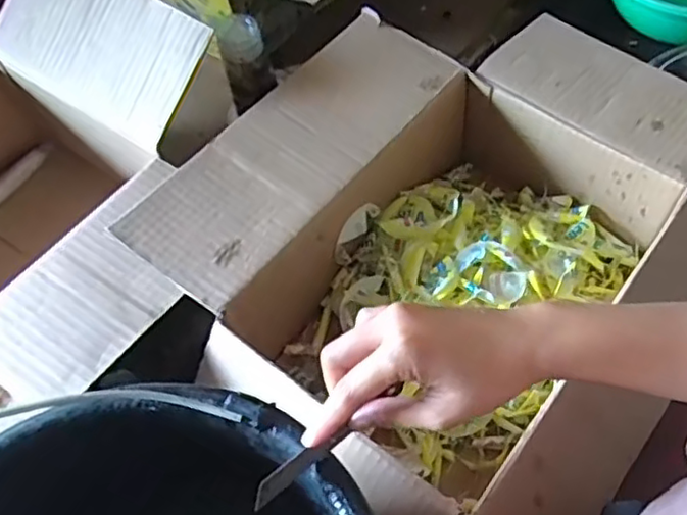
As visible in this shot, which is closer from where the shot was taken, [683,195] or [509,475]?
[509,475]

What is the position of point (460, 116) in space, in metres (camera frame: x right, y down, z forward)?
(0.121, -0.144, 0.670)

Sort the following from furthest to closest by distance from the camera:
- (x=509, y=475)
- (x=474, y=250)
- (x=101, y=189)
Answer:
(x=101, y=189)
(x=474, y=250)
(x=509, y=475)

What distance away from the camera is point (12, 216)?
0.750m

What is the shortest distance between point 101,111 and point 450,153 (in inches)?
13.23

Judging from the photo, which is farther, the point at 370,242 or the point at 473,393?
the point at 370,242

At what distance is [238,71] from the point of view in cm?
64.7

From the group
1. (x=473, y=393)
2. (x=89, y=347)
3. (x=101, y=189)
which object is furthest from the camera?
(x=101, y=189)

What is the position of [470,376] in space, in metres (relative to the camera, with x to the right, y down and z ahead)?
(0.063, 0.059, 0.317)

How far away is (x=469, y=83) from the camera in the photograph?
25.35 inches

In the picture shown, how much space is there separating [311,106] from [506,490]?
0.371m

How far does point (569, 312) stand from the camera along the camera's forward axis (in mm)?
334

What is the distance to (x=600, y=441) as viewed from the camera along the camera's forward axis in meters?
0.455

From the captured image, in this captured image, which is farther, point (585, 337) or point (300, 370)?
point (300, 370)

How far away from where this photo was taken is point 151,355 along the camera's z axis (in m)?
0.668

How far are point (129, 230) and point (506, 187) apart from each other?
1.269 ft

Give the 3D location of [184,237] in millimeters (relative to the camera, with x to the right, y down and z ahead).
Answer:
(-125, -15, 549)

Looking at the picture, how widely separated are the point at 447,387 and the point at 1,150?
1.990ft

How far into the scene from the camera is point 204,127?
0.798m

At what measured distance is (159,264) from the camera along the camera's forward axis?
21.13 inches

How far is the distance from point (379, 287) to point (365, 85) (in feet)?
0.621

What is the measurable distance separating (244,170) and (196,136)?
247 mm

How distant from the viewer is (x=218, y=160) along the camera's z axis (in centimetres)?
58.4
